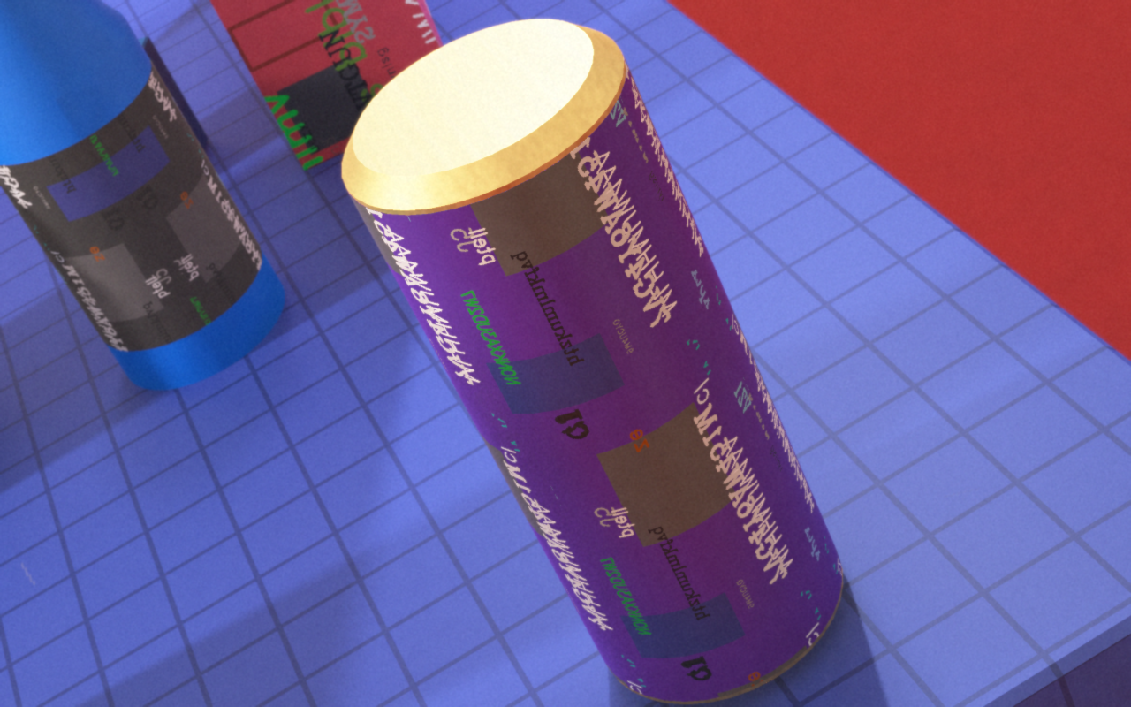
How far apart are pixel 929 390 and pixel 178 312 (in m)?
0.22

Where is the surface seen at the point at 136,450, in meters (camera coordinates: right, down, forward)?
(-0.118, 0.027, 0.568)

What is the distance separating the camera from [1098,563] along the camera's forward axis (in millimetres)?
403

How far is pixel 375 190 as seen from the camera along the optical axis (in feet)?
1.14

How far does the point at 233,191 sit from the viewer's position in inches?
26.17

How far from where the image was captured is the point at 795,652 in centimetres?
40.7

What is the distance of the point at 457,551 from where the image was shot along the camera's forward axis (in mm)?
482

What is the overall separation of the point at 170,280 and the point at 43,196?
41 millimetres

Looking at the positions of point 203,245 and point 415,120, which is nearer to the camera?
point 415,120

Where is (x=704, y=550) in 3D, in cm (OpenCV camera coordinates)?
(2.6, 3.7, 38.6)

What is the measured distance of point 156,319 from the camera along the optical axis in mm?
570

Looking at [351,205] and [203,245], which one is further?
[351,205]

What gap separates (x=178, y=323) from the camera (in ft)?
1.88

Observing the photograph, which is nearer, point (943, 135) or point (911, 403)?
point (911, 403)

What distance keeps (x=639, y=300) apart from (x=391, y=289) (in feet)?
0.77

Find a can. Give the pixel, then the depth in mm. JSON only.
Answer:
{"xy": [598, 354], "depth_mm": 358}

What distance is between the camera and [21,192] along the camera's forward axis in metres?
0.55

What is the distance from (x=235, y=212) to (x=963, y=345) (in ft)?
0.72
